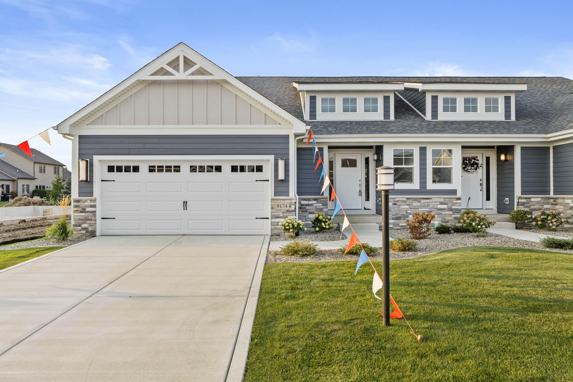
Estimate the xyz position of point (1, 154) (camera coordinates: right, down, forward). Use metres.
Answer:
(-6.26, -0.80, 6.95)

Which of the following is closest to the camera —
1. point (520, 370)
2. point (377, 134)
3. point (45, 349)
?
point (520, 370)

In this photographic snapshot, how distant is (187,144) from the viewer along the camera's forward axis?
857cm

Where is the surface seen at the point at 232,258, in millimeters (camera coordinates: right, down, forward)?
(-1042, 1300, 6102)

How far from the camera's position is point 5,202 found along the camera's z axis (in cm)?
2570

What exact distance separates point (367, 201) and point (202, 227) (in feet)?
19.4

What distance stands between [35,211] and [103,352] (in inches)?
654

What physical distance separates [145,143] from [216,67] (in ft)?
9.21

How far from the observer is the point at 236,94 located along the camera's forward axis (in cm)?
847

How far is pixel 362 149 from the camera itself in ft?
37.0

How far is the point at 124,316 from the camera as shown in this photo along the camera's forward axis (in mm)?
3531

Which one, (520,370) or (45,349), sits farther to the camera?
(45,349)

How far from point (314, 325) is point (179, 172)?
6634mm

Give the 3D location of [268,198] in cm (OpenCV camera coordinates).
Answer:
(-50, 20, 871)

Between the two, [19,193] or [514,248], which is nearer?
[514,248]

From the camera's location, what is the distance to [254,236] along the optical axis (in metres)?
8.52

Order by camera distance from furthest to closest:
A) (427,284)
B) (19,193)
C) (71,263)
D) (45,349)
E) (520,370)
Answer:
(19,193) > (71,263) > (427,284) > (45,349) > (520,370)

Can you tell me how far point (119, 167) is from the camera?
867 cm

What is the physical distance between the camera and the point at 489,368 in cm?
242

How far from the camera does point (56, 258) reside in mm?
6125

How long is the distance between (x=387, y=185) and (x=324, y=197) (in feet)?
22.7

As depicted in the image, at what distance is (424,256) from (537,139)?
23.1 feet

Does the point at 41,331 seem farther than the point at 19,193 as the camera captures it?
No
